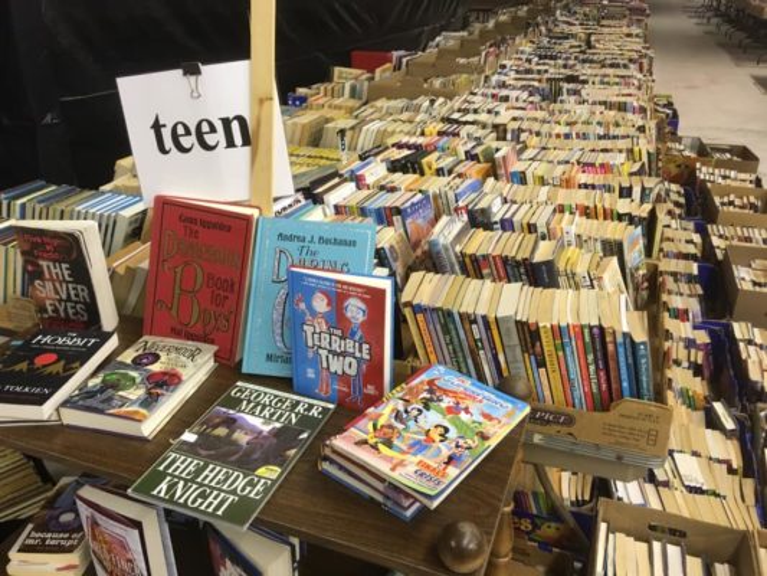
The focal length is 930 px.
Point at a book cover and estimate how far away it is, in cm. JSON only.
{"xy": [233, 454], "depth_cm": 128.1}
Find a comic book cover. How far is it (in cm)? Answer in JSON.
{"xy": [430, 431], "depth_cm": 126.5}
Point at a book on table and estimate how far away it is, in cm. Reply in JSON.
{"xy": [140, 386], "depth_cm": 138.1}
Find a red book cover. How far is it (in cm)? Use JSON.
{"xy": [200, 272], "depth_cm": 148.7}
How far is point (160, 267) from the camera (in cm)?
151.6
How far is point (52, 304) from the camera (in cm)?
156.2
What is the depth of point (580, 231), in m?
1.986
